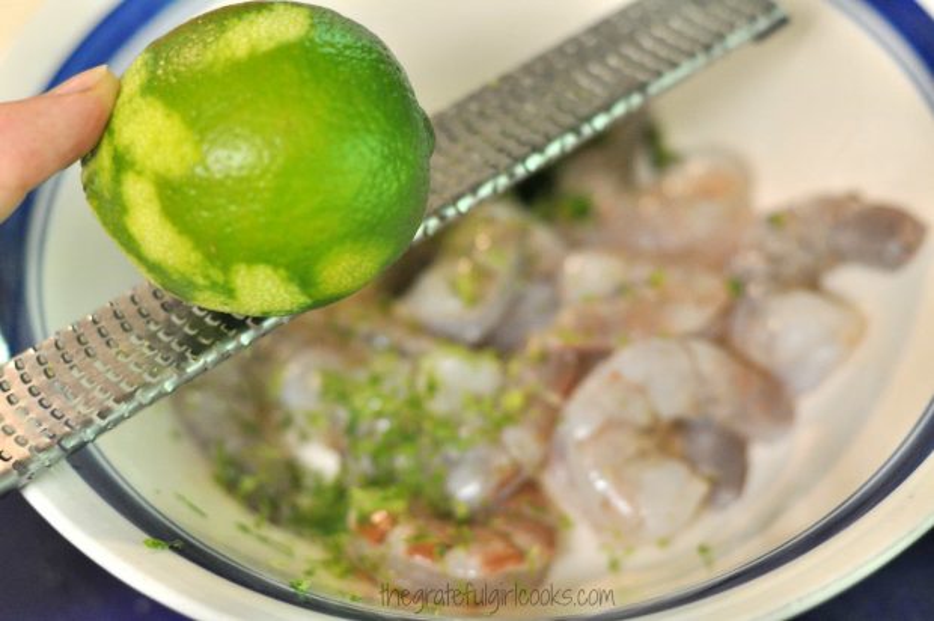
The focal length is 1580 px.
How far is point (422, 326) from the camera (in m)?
0.36
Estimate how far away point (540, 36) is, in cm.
37.3
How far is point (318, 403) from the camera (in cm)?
34.1
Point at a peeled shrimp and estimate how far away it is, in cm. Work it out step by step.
Pixel: (662, 436)
Endpoints: (556, 496), (764, 376)
Apparent size = √((764 − 556)² + (496 − 376)²) = 240 px
Actual size ≈ 5.0 cm
Depth = focal length × actual size ÷ apparent size = 1580 × 5.0 ÷ 240 = 32.9 cm
